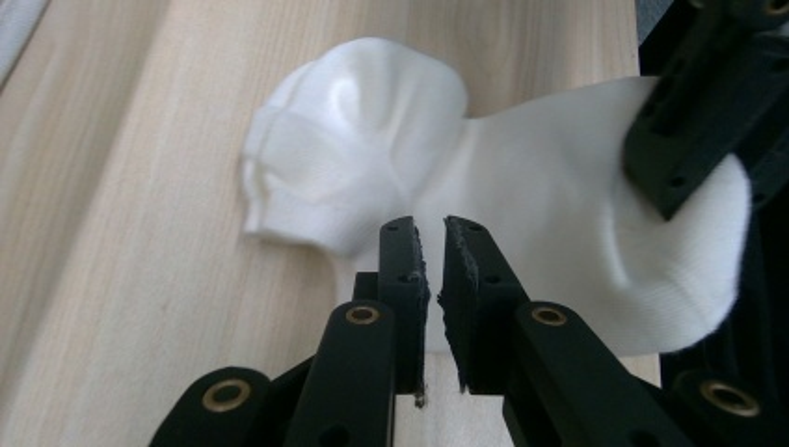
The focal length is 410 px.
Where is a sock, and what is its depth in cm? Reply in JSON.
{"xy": [521, 187], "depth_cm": 11.0}
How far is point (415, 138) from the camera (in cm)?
14.0
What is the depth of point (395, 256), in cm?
8.2
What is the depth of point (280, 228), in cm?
12.8
